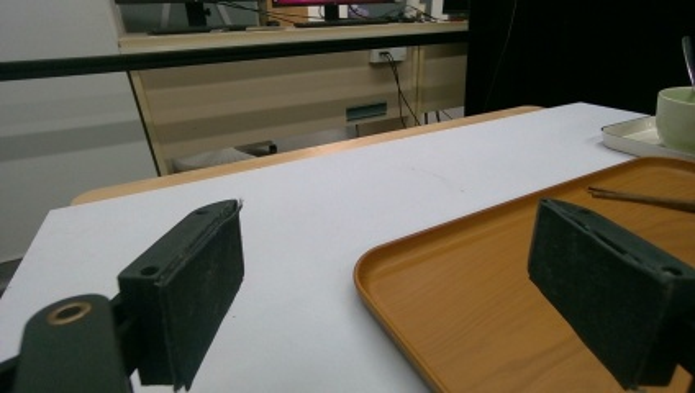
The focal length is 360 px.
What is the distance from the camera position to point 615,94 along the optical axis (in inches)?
40.68

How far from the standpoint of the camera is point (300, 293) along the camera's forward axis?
0.223 meters

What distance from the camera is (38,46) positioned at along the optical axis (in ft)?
3.314

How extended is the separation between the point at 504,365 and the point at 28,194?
1430 millimetres

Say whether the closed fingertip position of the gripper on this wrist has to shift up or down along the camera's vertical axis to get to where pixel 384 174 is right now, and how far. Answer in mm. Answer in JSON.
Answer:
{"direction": "up", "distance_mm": 30}

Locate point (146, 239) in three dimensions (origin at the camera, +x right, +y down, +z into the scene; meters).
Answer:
(-0.163, 0.036, 0.287)

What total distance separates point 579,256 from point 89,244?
0.331m

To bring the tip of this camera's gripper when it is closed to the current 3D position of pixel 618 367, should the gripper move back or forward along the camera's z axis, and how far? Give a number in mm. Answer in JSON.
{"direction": "back", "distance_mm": 41}

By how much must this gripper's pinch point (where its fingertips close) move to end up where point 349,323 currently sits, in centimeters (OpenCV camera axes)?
(-0.9, 6.5, 8.7)

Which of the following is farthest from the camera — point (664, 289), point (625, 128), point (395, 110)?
point (395, 110)

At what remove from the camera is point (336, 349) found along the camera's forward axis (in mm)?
184

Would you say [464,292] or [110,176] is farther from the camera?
[110,176]

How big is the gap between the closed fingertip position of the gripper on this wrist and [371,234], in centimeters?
17.0

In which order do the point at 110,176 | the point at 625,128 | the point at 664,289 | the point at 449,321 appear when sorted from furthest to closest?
the point at 110,176 > the point at 625,128 > the point at 449,321 > the point at 664,289

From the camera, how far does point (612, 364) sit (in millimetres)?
73

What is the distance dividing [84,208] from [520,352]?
1.264 ft

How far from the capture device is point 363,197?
0.339 metres

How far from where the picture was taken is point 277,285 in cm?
23.0

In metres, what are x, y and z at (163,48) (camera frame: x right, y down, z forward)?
(-0.583, -0.469, 1.119)

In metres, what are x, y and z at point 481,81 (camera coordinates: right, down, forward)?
(0.536, -0.458, 1.408)

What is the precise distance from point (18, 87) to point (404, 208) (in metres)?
1.248

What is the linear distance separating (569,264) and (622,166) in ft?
1.148

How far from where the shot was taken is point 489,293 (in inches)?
8.37

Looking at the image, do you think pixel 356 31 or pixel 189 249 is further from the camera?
pixel 356 31

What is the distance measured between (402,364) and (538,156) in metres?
0.339

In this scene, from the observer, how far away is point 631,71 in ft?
3.206

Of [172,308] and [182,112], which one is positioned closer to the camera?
[172,308]
